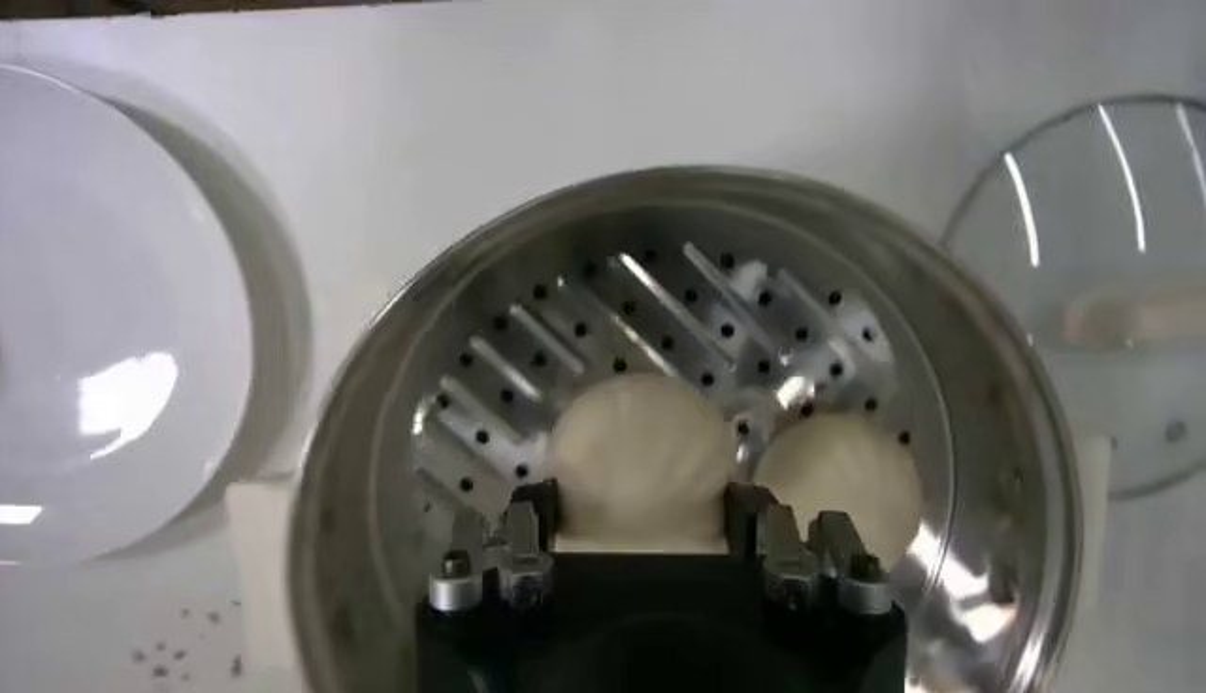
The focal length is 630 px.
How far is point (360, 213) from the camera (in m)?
0.420
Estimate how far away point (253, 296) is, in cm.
42.3
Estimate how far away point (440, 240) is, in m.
0.426
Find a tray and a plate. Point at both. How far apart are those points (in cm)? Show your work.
Tray: pixel (651, 311), depth ≈ 28.6 cm
Plate: pixel (95, 360), depth ≈ 41.8 cm
Gap in the image plane ≈ 36.7 cm
Depth gap = 41.8 - 28.6 = 13.2 cm
Total distance = √(gap in the image plane² + depth gap²) = √(36.7² + 13.2²) = 39.0 cm
